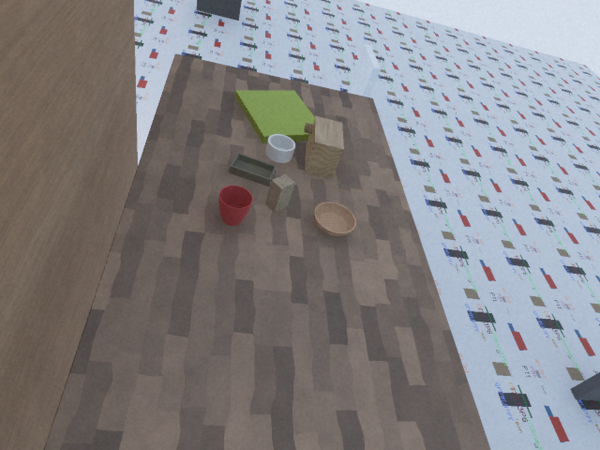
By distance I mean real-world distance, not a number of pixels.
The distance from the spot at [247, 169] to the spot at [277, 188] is 14 centimetres.
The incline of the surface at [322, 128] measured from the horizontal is 0°.
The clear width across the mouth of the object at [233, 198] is 6 centimetres.
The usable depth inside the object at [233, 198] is 6 centimetres.
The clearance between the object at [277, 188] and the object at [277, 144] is 13 centimetres.
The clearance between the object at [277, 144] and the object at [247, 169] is 4 centimetres.
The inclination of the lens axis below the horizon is 43°.
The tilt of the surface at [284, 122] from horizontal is 0°.
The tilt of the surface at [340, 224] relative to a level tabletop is 1°.
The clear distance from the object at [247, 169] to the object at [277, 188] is 4 centimetres.
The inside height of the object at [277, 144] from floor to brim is 3 centimetres.
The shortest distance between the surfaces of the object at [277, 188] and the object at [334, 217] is 6 centimetres.
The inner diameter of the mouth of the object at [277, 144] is 6 centimetres.
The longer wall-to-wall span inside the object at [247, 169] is 9 centimetres.
